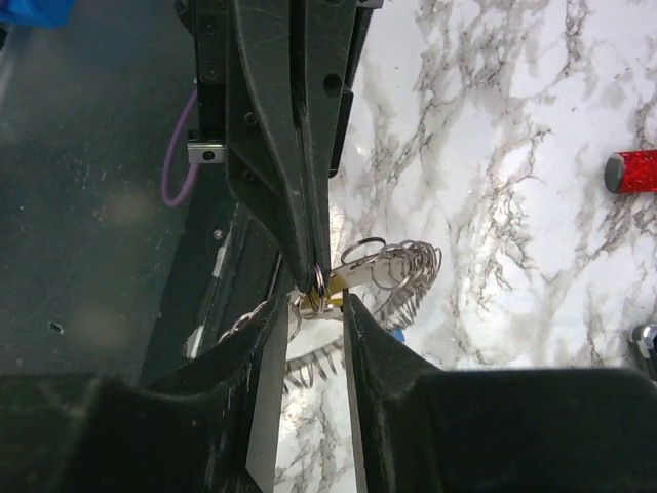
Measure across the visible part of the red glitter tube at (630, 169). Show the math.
Real size ~ 3.6 cm
Opposite edges: (630, 152), (632, 192)
Size in the image = sqrt((632 - 630)**2 + (192 - 152)**2) = 40 px
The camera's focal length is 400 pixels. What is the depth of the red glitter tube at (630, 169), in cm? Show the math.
Depth = focal length * real size / size in the image = 400 * 3.6 / 40 = 36.0 cm
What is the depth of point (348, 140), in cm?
46.1
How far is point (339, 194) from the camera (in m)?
0.453
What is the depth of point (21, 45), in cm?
58.8
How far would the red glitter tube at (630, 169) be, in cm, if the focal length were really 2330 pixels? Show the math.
Depth = focal length * real size / size in the image = 2330 * 3.6 / 40 = 209.7 cm
